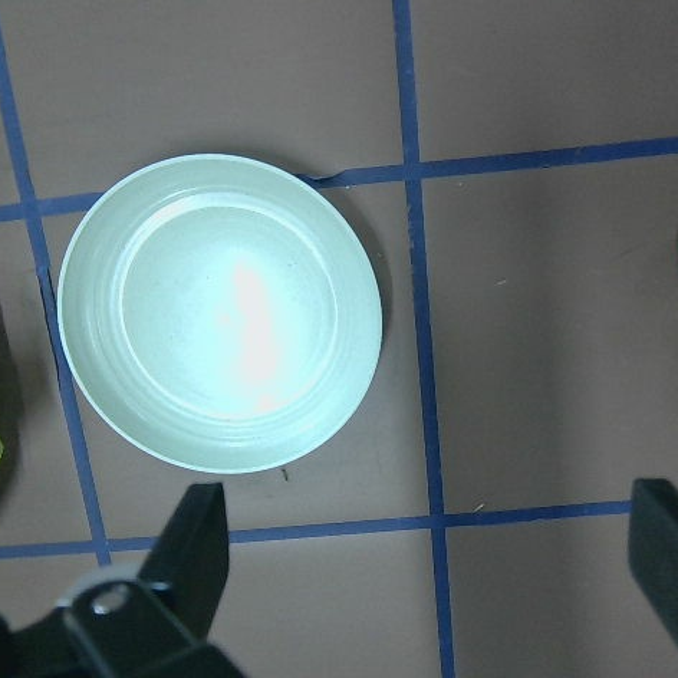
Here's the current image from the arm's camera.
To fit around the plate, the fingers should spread 20 cm.
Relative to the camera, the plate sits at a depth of 42 cm.
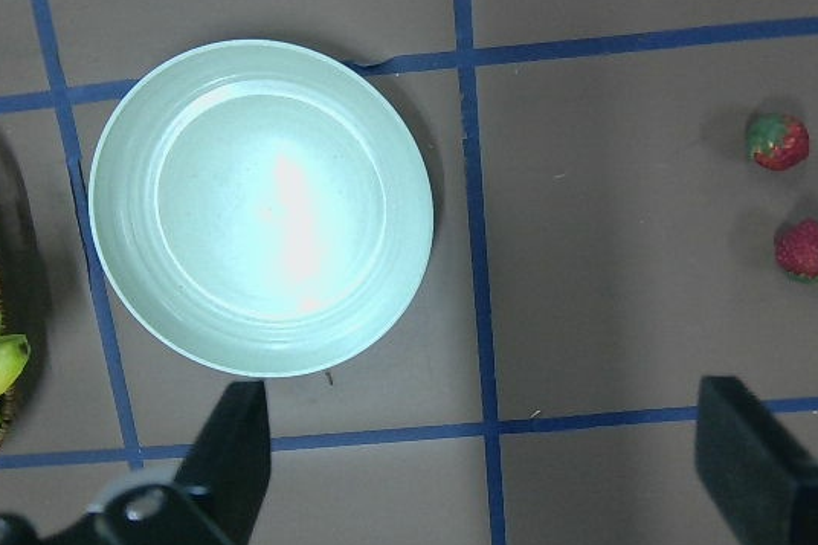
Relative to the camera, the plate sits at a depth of 42 cm.
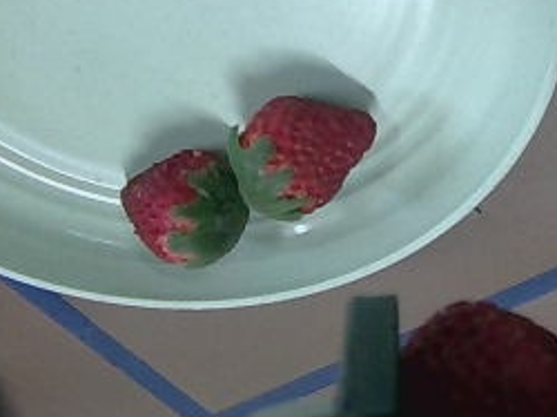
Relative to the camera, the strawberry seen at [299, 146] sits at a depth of 26 cm.
